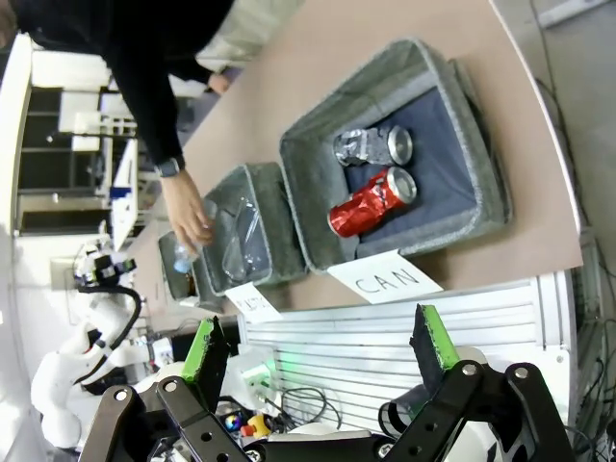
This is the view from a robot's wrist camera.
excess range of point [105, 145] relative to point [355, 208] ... 365 cm
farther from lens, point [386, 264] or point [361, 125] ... point [361, 125]
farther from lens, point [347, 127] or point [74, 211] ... point [74, 211]
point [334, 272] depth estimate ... 47 cm
